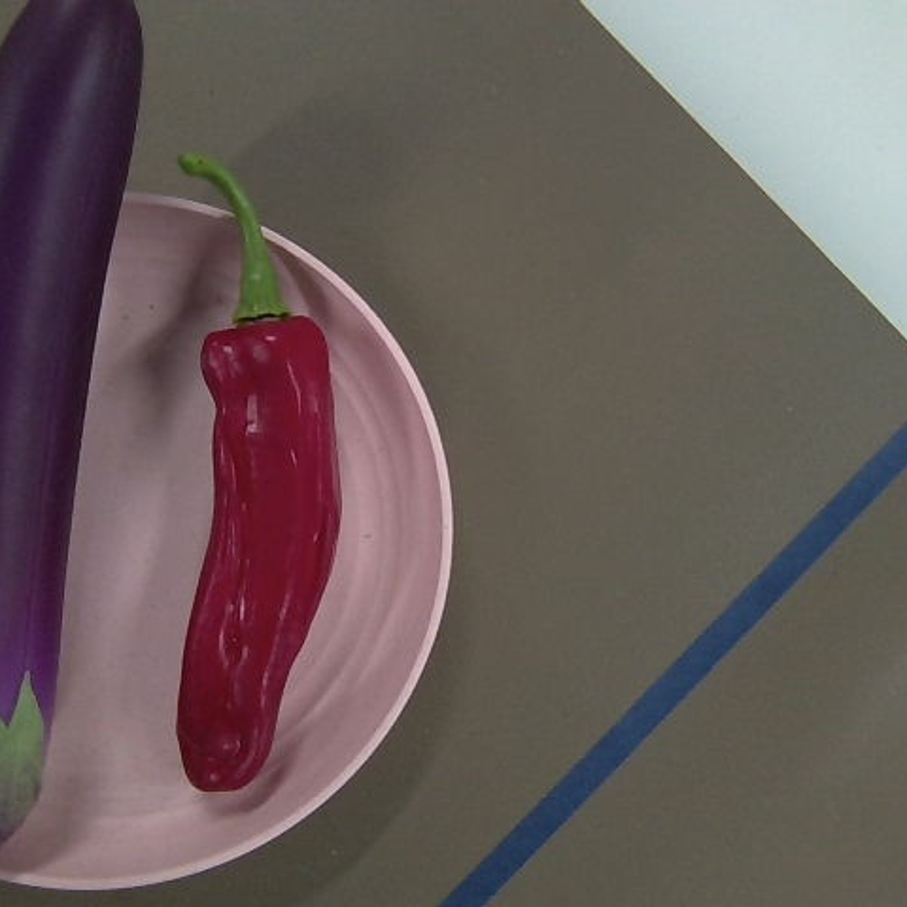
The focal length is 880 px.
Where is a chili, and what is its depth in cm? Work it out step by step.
Pixel: (263, 550)
Edges: (259, 772), (261, 233)
Size in the image = √((261 − 259)² + (772 − 233)²) = 539 px
Physical size ≈ 15.3 cm
Distance from the camera = focal length × physical size ÷ size in the image = 880 × 15.3 ÷ 539 = 25.0 cm
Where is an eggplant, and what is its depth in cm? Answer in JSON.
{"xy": [16, 435], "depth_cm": 22.3}
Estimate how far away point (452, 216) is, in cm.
29.4
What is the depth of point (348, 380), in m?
0.28
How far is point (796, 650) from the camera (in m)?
0.29
